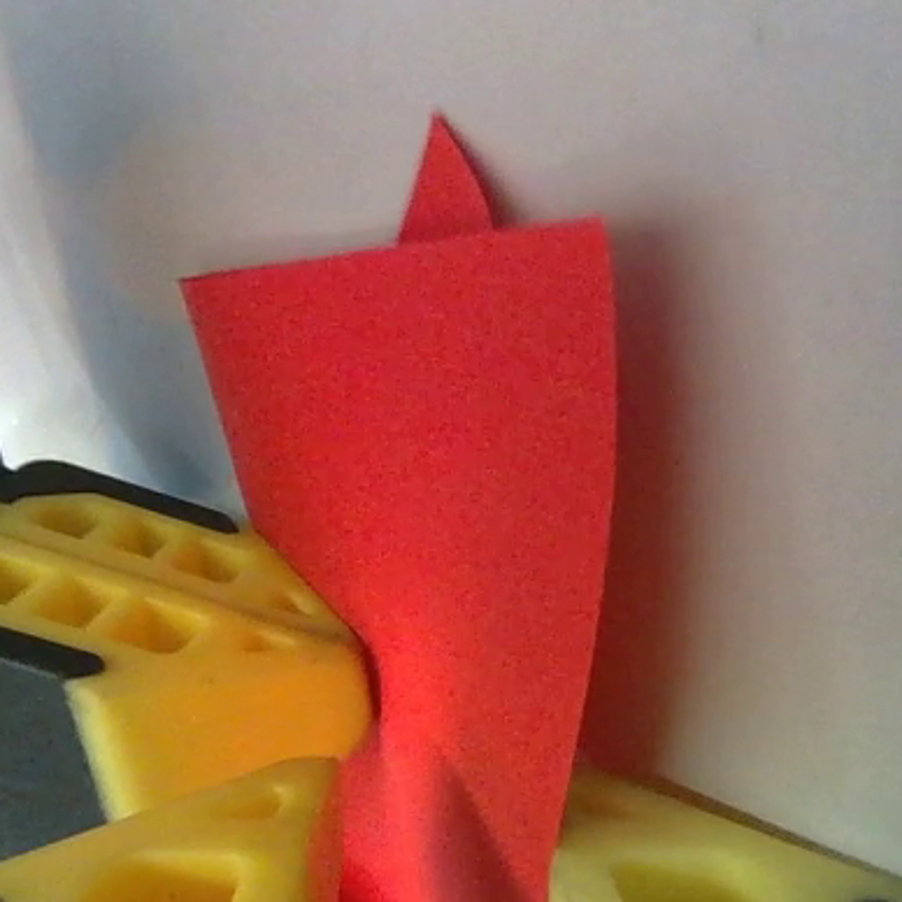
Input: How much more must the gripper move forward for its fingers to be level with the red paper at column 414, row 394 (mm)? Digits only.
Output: 17
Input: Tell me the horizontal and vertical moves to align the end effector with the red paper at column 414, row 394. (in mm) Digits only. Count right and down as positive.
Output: [-1, -38]
